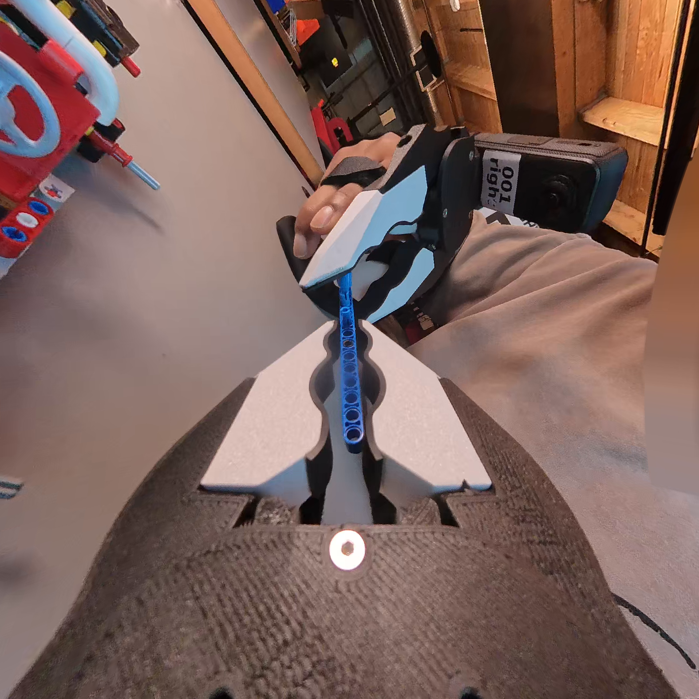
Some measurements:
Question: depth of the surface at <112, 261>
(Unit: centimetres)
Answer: Roughly 13.4 centimetres from the viewpoint.

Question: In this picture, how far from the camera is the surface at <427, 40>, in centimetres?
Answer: Maybe 295.0 centimetres.

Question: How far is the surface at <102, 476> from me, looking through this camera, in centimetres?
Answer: Around 9.6 centimetres.

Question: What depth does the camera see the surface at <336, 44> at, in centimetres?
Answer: About 441.8 centimetres from the camera.

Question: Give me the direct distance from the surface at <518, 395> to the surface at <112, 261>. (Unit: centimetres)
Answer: It's about 29.1 centimetres.

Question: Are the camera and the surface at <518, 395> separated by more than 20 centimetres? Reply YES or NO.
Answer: YES

